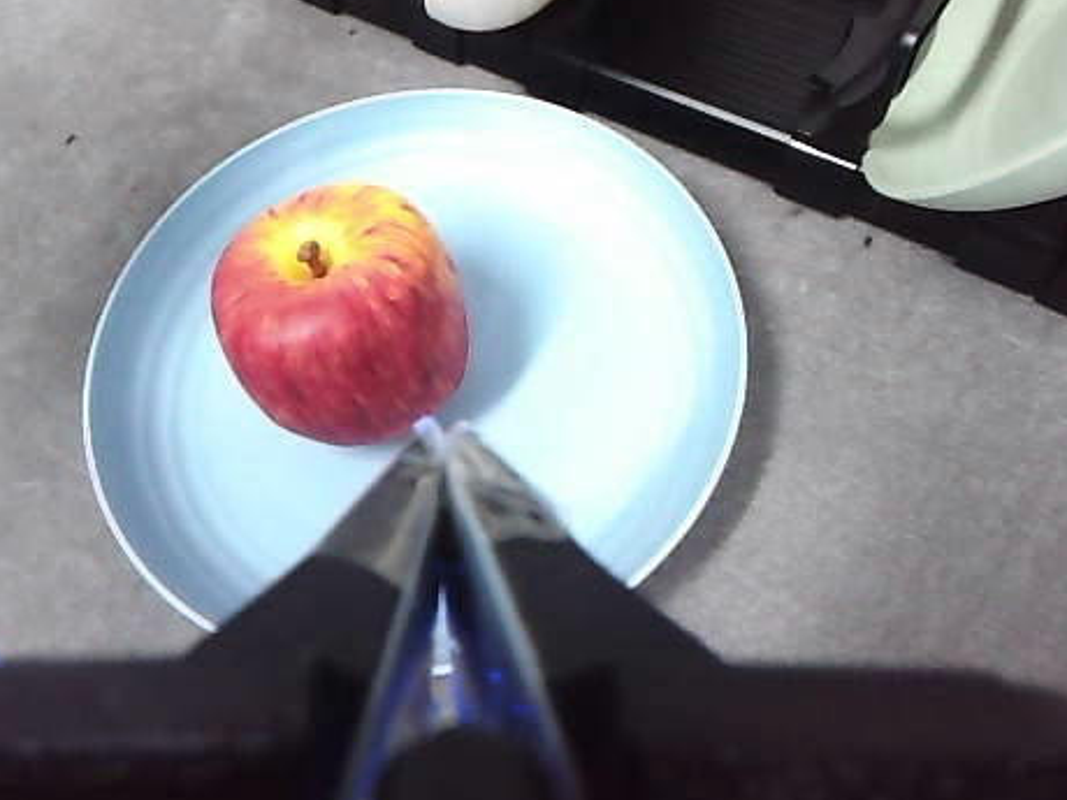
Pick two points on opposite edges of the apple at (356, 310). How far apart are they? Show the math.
Actual size ≈ 6.5 cm
Opposite edges: (235, 371), (450, 263)
Size in the image = √((450 - 235)² + (371 - 263)²) = 241 px
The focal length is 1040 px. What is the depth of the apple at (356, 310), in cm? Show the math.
Depth = focal length · actual size / size in the image = 1040 · 6.5 / 241 = 28.0 cm
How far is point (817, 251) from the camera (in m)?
0.344
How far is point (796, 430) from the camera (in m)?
0.310
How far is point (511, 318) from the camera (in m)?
0.342
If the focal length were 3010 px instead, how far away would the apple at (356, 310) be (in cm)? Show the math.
Depth = focal length · actual size / size in the image = 3010 · 6.5 / 241 = 81.2 cm
